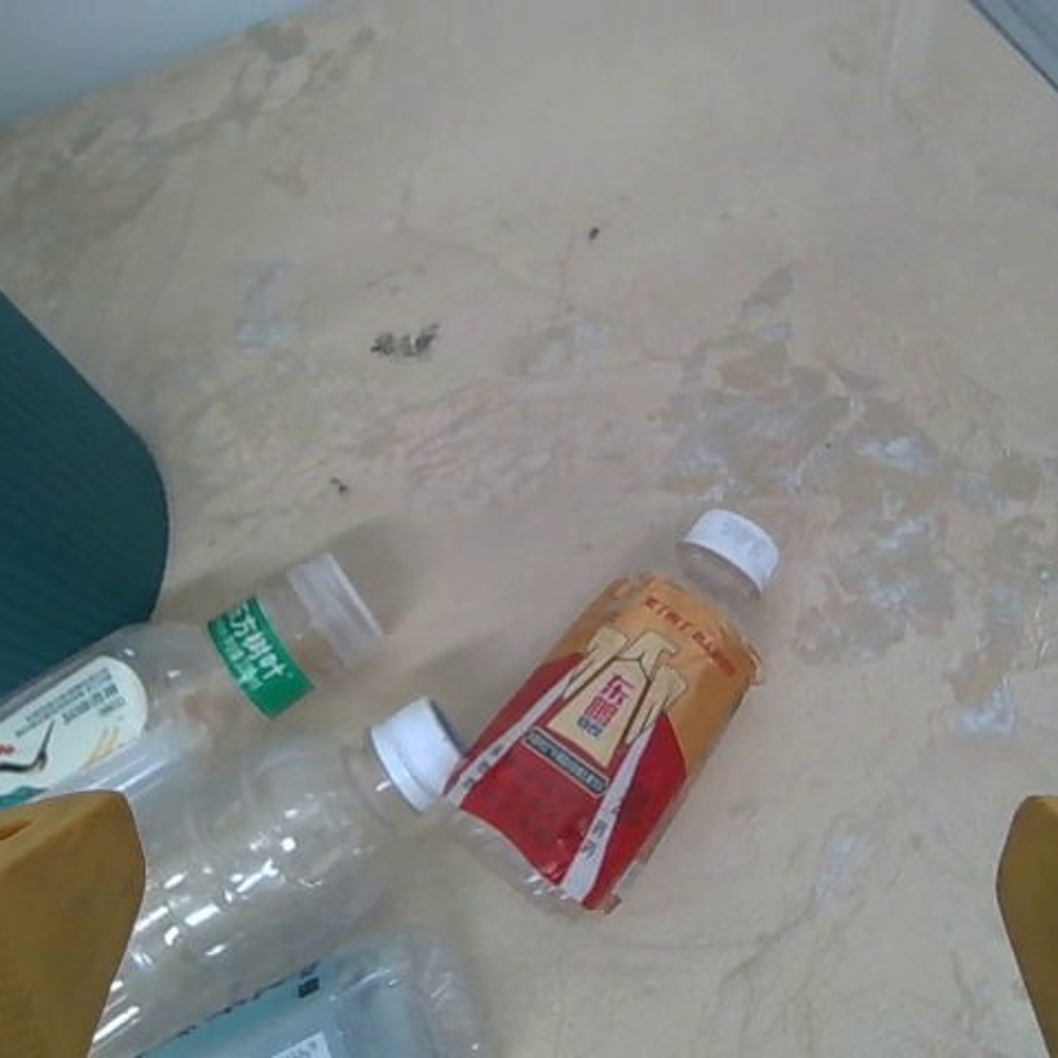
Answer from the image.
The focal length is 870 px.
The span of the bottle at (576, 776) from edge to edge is 6 cm.
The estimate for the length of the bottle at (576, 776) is 13 cm.
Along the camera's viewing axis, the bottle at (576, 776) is 24 cm out.
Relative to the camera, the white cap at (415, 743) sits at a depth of 27 cm.
